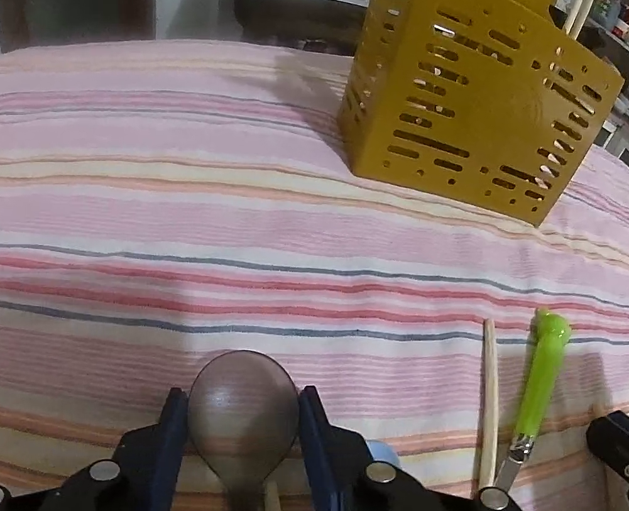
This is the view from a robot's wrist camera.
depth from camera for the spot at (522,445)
roughly 12.3 cm

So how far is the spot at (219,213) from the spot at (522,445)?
roughly 16.2 cm

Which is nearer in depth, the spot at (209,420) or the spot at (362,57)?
the spot at (209,420)

